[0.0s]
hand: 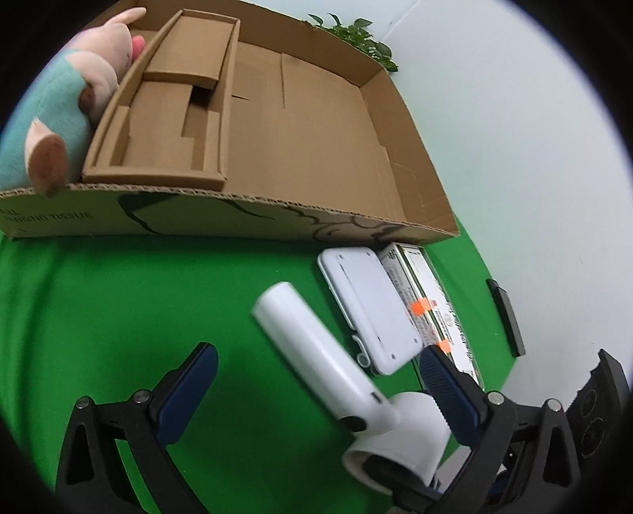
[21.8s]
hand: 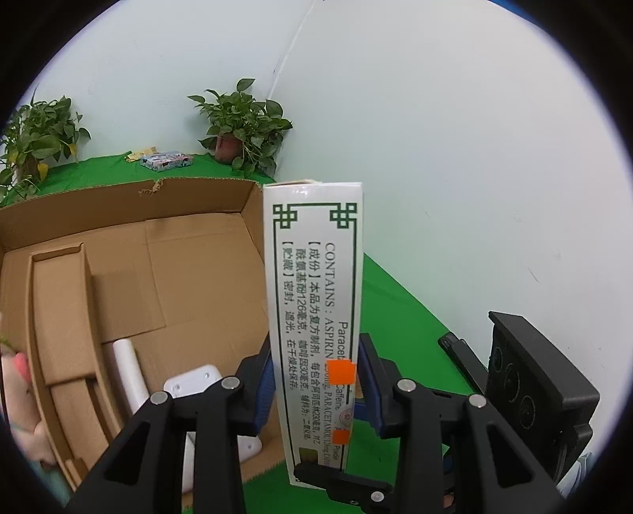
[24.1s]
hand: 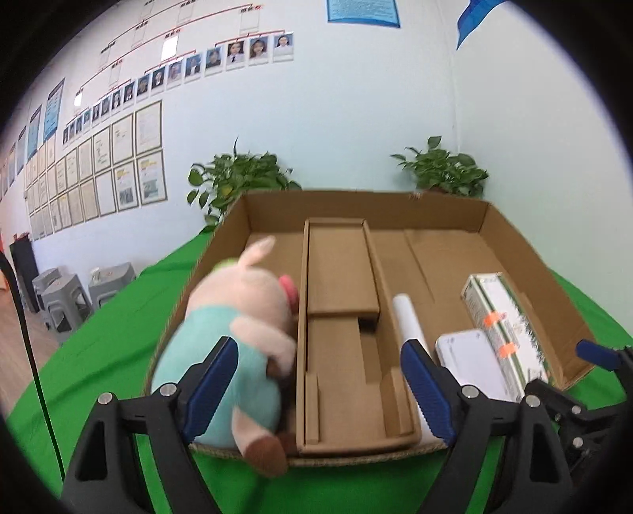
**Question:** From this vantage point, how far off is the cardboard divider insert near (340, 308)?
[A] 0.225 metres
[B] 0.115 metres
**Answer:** A

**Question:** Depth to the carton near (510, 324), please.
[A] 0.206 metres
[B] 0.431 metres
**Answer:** A

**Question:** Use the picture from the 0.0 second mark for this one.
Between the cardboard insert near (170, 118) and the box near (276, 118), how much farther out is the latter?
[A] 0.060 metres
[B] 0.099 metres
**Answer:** B

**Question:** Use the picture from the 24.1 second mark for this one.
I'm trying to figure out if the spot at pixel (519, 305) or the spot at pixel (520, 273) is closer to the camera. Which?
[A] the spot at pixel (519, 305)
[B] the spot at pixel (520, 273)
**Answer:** A

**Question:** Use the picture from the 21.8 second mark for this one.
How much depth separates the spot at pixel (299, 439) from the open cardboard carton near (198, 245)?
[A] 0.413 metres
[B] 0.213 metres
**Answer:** B

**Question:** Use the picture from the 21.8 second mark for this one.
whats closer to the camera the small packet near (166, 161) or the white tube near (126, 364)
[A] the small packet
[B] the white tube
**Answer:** B

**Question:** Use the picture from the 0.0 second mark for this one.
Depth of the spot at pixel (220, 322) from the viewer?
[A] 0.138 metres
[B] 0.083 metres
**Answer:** A

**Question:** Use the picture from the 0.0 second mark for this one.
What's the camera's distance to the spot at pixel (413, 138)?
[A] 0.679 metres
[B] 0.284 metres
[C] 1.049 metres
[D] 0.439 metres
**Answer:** B

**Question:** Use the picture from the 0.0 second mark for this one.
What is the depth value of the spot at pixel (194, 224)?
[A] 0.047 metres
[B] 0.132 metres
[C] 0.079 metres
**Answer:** B

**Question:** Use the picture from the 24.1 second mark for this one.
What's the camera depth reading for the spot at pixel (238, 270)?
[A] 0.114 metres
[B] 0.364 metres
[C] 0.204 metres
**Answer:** C

